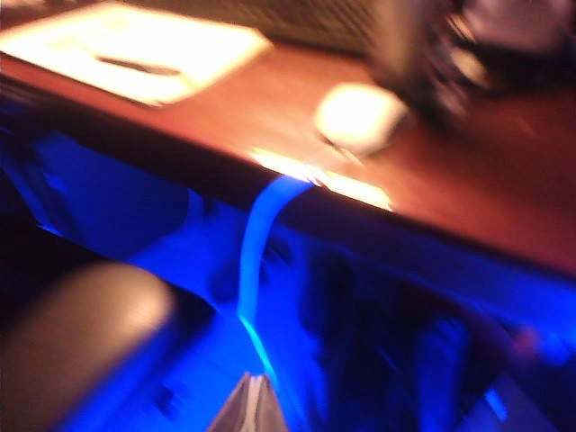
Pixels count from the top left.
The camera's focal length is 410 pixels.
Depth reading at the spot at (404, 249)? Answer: Around 31.8 centimetres.
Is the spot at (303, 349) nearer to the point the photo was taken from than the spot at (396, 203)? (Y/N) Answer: N
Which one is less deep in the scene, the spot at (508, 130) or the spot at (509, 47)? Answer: The spot at (508, 130) is closest.
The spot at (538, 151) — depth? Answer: Maybe 36.8 centimetres.
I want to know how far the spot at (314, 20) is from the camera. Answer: The camera is 57.2 centimetres from the spot at (314, 20).
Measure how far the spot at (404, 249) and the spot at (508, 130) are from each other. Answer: Straight line: 18.0 centimetres.
